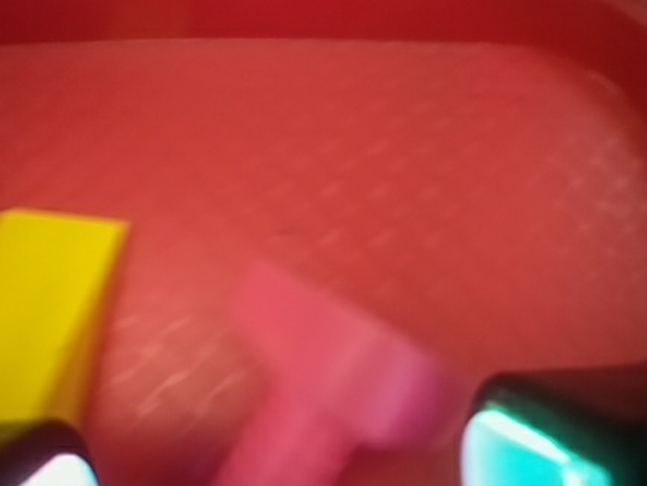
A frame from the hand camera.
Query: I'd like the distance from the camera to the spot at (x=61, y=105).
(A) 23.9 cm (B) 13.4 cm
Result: (B)
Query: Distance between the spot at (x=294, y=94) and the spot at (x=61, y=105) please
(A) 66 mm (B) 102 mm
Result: (A)
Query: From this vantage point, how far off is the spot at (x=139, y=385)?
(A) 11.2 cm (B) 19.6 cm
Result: (A)
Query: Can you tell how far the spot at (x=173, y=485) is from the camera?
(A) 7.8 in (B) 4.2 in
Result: (B)
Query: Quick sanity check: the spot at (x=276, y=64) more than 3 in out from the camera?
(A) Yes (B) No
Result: (A)
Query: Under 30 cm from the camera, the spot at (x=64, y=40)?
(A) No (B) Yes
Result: (B)
